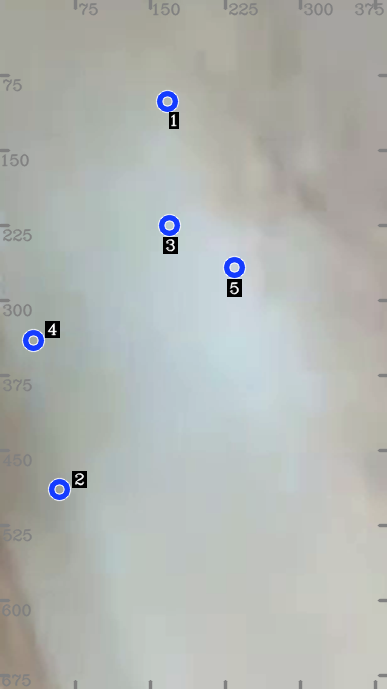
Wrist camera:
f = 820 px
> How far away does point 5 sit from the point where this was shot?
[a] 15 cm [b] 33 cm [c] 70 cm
a
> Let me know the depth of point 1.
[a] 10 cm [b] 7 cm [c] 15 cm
c
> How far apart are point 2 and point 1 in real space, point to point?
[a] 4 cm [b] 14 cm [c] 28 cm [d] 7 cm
d
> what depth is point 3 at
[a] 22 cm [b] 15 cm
b
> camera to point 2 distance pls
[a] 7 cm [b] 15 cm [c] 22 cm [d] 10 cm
b
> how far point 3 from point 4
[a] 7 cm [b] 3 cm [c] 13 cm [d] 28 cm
b
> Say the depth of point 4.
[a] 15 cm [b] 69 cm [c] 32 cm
a
